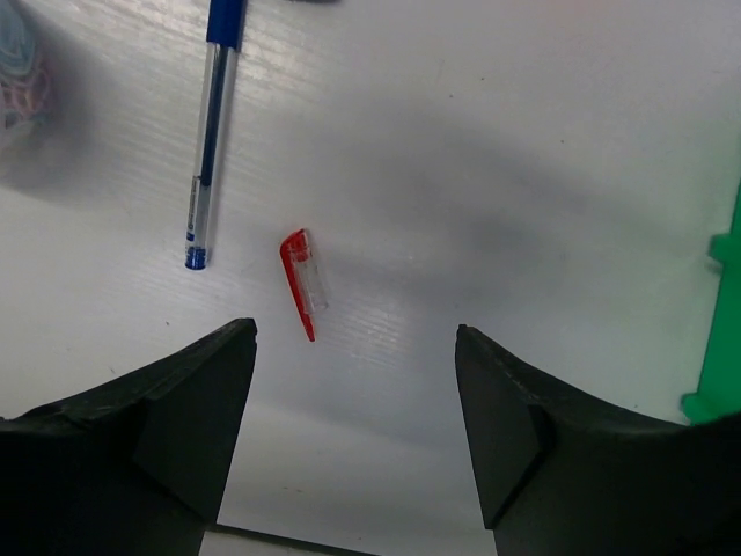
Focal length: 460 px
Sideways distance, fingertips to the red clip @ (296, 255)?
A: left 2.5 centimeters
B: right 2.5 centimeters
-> A
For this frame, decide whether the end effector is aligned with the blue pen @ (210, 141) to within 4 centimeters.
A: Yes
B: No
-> B
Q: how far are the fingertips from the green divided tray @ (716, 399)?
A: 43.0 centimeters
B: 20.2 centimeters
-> B
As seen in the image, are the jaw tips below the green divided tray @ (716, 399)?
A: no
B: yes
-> A
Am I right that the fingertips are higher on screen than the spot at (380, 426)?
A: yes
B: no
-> A
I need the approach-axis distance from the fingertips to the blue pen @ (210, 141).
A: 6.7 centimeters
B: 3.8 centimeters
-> A
